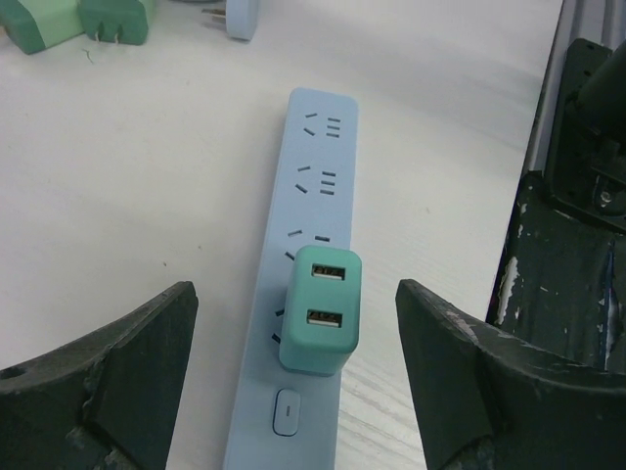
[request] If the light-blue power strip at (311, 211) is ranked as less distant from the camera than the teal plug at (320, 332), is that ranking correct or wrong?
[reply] wrong
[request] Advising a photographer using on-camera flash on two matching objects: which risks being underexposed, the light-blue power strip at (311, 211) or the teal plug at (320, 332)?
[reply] the light-blue power strip
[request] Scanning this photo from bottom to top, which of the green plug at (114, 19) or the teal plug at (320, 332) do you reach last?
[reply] the green plug
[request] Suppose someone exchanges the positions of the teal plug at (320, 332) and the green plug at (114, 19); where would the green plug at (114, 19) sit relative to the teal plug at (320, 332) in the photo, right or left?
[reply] right
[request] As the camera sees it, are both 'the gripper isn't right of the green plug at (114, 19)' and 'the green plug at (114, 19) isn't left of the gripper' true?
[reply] no
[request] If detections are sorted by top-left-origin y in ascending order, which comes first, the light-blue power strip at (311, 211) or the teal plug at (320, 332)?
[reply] the light-blue power strip
